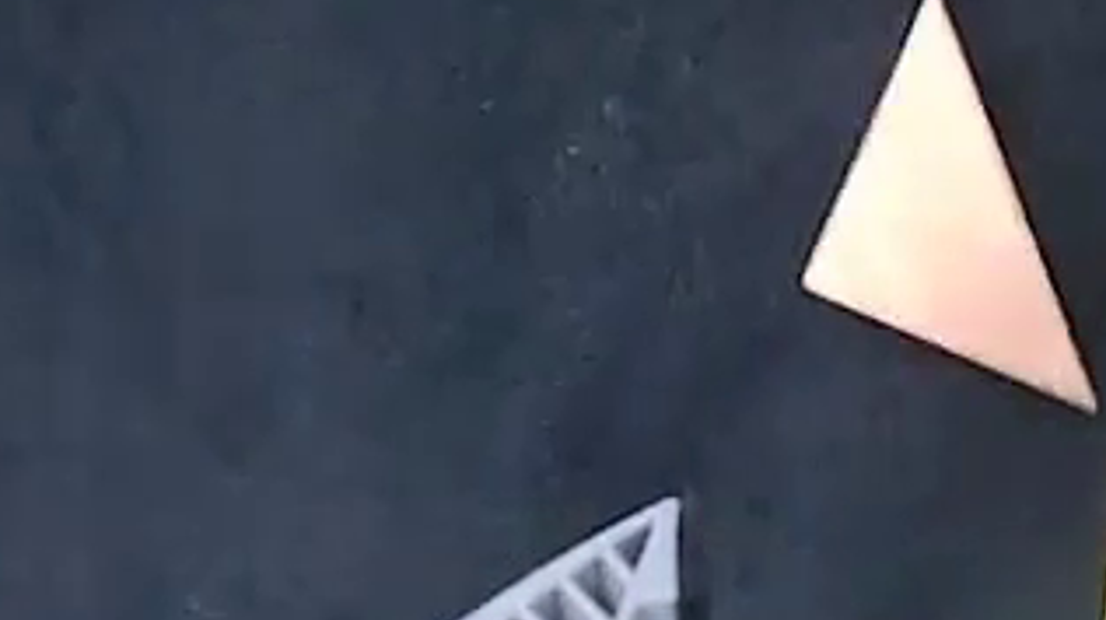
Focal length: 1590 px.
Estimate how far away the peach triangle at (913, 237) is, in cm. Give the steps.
Real size: about 2.4 cm
Edge pixels: (801, 280), (1017, 198)
Size in pixels = sqrt((1017 - 801)^2 + (280 - 198)^2) = 231 px
Distance from the camera = focal length * real size / size in pixels = 1590 * 2.4 / 231 = 16.5 cm
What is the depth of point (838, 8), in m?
0.172
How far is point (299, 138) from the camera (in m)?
0.175
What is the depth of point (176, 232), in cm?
17.7
